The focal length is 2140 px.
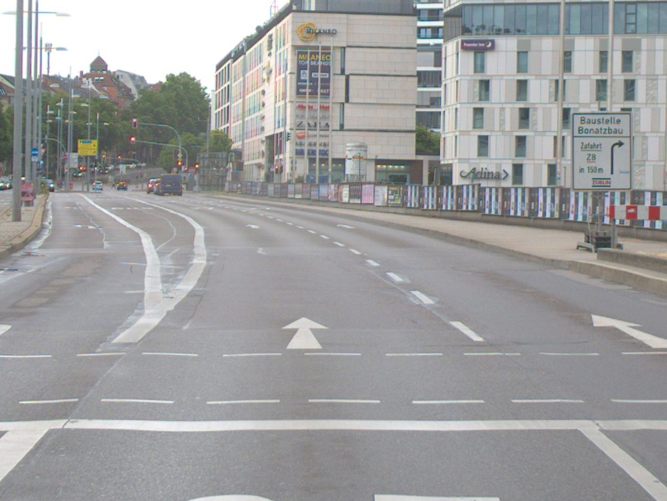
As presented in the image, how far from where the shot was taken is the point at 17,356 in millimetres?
18595

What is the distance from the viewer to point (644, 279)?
104 feet

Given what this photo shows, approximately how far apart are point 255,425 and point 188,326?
926cm

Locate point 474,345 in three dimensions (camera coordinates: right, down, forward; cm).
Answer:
(128, 86, 1954)

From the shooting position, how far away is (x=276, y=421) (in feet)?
44.7

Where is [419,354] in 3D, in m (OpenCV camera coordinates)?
(0.76, 0.90, 18.82)

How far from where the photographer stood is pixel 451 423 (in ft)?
44.0

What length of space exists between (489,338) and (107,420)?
7.76 meters

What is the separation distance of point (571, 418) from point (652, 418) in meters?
0.52

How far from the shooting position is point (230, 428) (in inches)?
521

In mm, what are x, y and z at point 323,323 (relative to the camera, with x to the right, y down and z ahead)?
(-102, 777, 23168)

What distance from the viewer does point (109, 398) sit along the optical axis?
14784 millimetres

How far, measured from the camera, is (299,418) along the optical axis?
13.7 metres

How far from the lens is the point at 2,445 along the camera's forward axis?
40.8 ft

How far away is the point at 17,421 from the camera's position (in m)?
13.7
